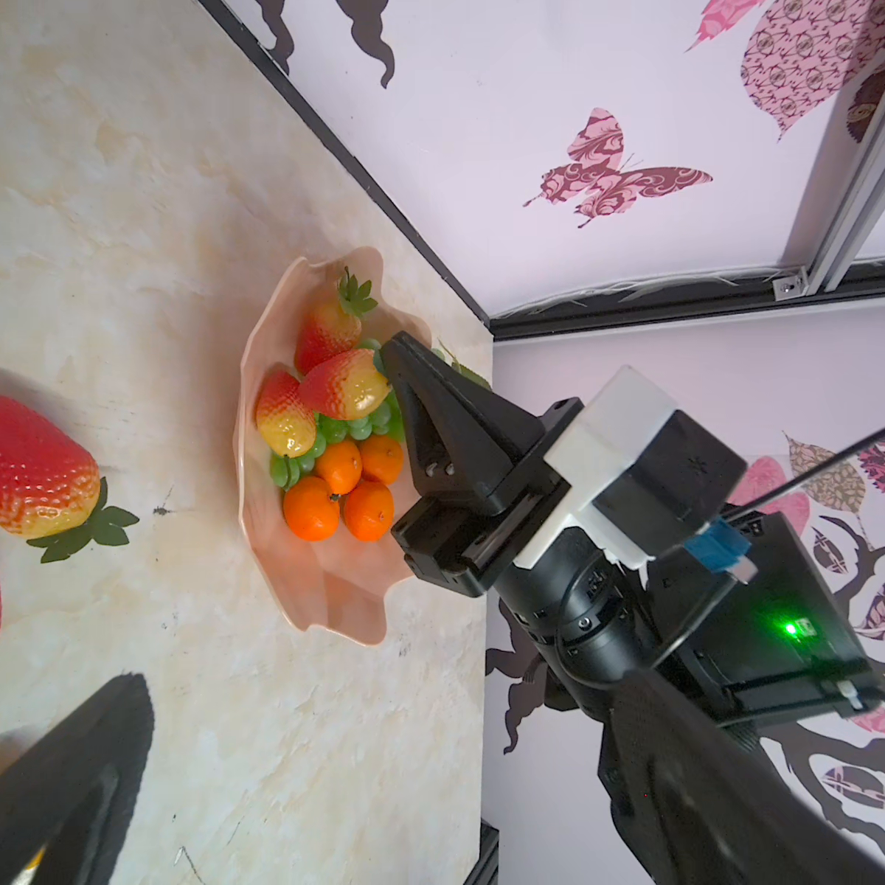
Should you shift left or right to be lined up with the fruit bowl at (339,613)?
left
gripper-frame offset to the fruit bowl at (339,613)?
2.4 centimetres to the left; 16.7 centimetres down; 18.0 centimetres forward
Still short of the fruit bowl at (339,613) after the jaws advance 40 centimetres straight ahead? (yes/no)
no
